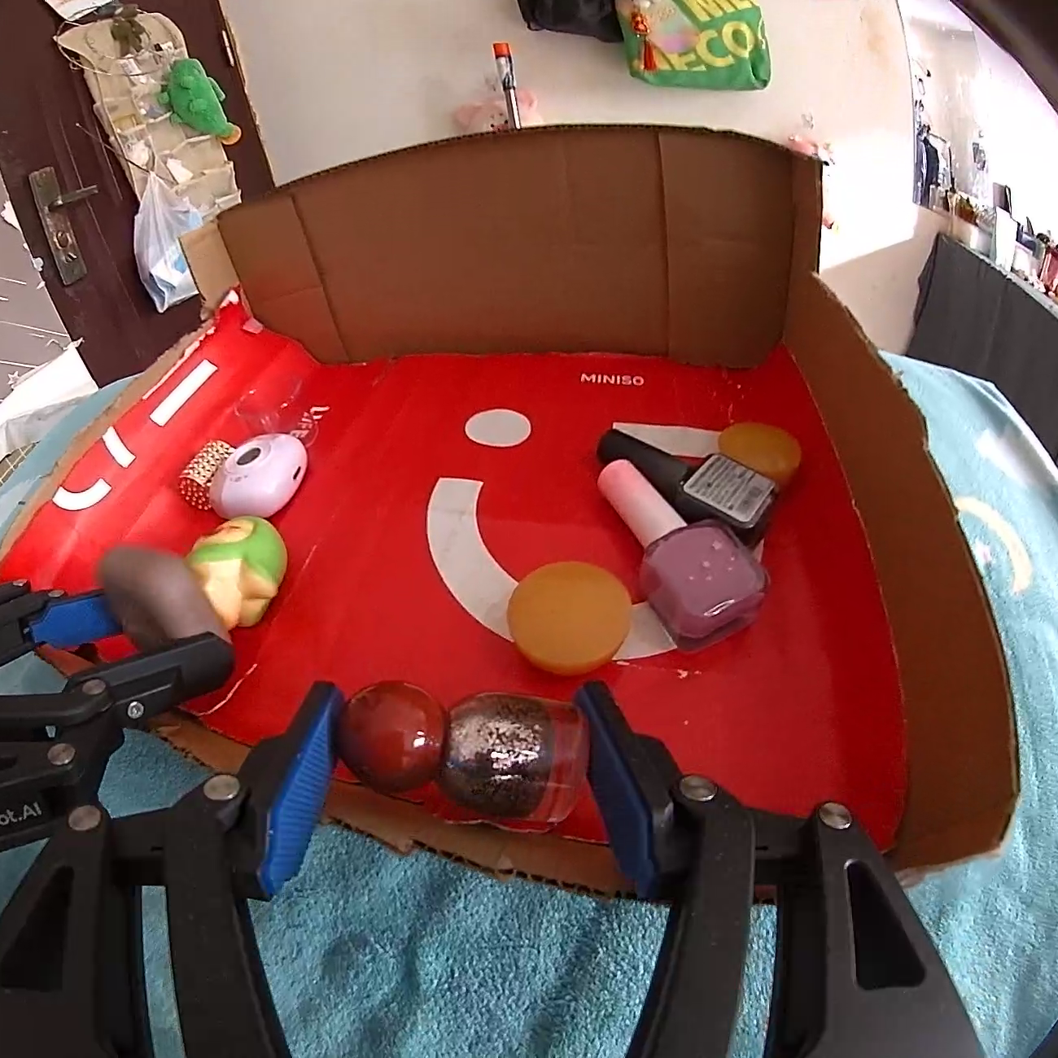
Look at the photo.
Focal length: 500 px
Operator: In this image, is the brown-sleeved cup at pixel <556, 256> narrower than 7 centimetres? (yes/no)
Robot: not in the image
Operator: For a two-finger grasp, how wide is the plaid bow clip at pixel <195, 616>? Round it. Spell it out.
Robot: plaid bow clip not visible
